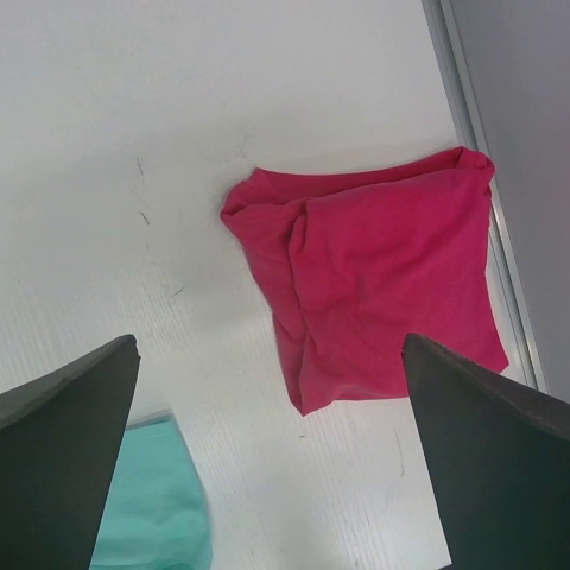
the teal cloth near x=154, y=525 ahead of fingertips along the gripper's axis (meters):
0.018
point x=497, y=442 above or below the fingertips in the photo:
below
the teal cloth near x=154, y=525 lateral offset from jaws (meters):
left 0.105
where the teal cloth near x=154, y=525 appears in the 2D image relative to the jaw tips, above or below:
below
